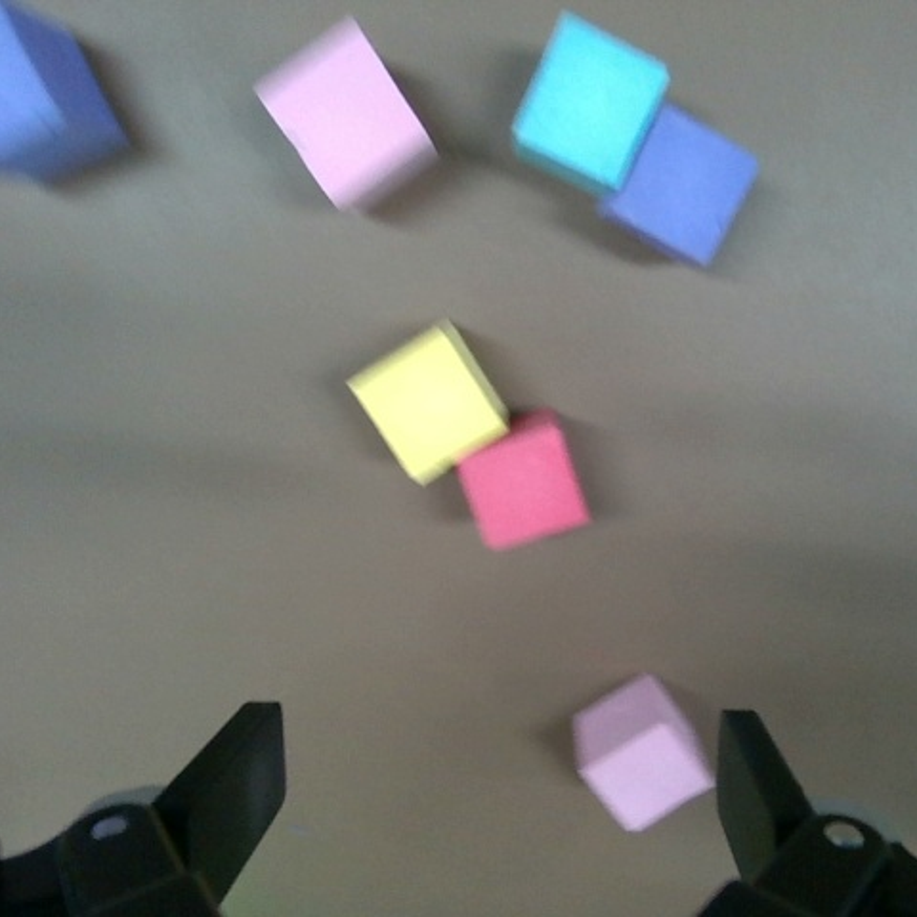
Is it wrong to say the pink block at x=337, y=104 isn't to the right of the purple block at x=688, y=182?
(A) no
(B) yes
A

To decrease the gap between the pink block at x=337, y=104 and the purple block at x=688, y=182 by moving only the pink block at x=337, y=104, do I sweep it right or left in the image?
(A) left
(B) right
B

